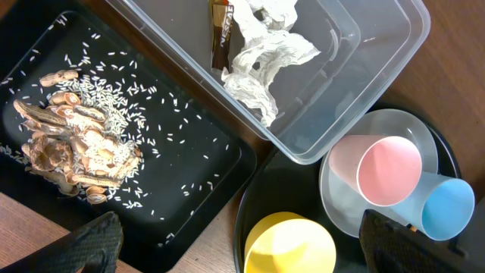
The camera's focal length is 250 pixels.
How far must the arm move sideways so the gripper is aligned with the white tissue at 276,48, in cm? In the left-right direction, the white tissue at 276,48 is displaced from the claw by 3.9 centimeters to the right.
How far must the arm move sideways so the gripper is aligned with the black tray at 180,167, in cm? In the left-right direction, the black tray at 180,167 is displaced from the claw by 7.7 centimeters to the left.
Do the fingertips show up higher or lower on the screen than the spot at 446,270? In the photo, the fingertips appear higher than the spot at 446,270.
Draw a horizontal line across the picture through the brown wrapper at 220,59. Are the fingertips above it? Nope.
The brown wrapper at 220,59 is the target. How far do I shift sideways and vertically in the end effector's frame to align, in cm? The sideways and vertical offset from the gripper's axis to the brown wrapper at 220,59 is 2.4 centimeters to the left and 3.3 centimeters up.
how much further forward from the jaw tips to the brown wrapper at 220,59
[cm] Ignoring sideways offset, the brown wrapper at 220,59 is ahead of the fingertips along the gripper's axis by 19.2 centimeters.
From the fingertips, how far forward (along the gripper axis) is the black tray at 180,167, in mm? Looking down the gripper's axis, the fingertips are behind the black tray at 180,167 by 184 millimeters.
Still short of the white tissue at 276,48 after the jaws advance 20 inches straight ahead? nope
